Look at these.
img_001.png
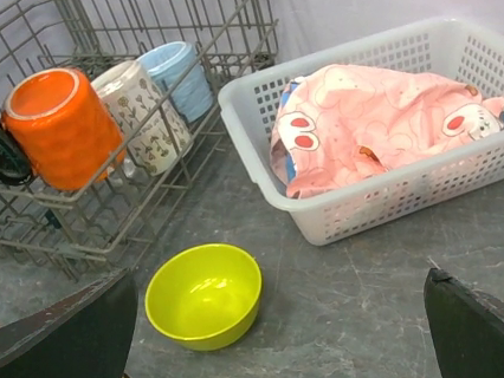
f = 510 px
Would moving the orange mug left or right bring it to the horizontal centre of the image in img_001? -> right
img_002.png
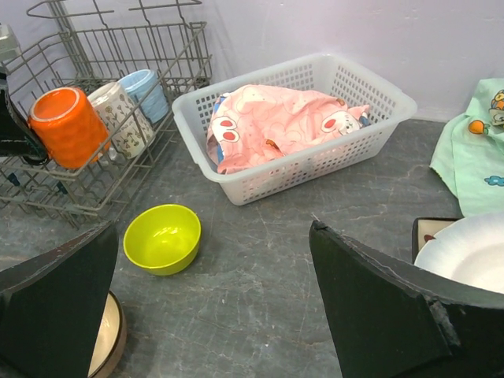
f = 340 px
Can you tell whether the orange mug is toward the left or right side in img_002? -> left
